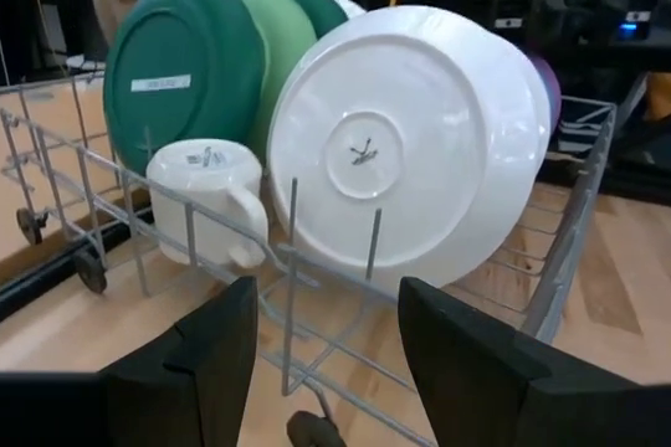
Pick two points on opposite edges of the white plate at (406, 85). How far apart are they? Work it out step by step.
Real span ≈ 20.1 cm
Edges: (285, 84), (524, 204)
Apparent span = √((524 − 285)² + (204 − 84)²) = 267 px
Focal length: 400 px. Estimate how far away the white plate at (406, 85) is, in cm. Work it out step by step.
Depth = focal length × real span / apparent span = 400 × 20.1 / 267 = 30.1 cm
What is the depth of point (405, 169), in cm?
28.3
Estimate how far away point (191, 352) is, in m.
0.065
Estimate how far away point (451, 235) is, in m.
0.270
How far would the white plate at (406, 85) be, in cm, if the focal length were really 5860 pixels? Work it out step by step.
Depth = focal length × real span / apparent span = 5860 × 20.1 / 267 = 441.1 cm
